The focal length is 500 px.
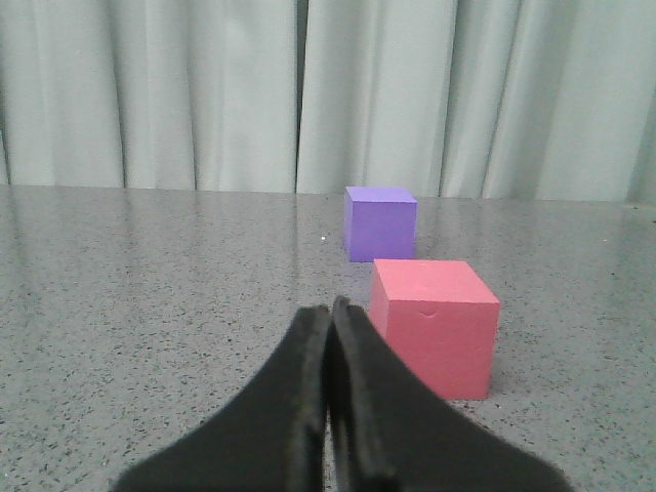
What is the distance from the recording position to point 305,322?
0.107 meters

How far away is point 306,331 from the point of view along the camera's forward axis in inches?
4.04

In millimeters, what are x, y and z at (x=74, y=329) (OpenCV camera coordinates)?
(-170, 71, 338)

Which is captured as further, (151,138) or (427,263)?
(151,138)

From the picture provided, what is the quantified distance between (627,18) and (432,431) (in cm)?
79.9

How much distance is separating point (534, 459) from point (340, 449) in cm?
3.9

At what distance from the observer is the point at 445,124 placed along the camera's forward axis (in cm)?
71.4

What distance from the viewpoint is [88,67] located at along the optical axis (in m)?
0.659

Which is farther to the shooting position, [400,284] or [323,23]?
[323,23]

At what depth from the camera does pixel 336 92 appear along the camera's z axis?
0.707 metres

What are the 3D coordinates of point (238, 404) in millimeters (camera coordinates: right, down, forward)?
(-14, 27, 76)

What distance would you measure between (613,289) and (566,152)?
367 mm

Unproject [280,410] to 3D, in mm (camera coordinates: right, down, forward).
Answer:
(-7, 27, 73)

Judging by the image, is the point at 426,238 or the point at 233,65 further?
the point at 233,65

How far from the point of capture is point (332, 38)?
0.682 meters

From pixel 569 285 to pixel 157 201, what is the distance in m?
0.491

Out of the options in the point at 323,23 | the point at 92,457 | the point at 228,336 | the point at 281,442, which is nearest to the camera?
the point at 281,442

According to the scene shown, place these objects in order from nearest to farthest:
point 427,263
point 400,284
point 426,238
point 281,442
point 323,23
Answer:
1. point 281,442
2. point 400,284
3. point 427,263
4. point 426,238
5. point 323,23

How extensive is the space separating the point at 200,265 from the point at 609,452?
334mm

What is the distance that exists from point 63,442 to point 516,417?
226 millimetres

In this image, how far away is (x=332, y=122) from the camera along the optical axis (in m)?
0.719

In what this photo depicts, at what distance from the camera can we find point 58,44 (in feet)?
2.127

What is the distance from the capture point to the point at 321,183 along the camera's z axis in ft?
2.418
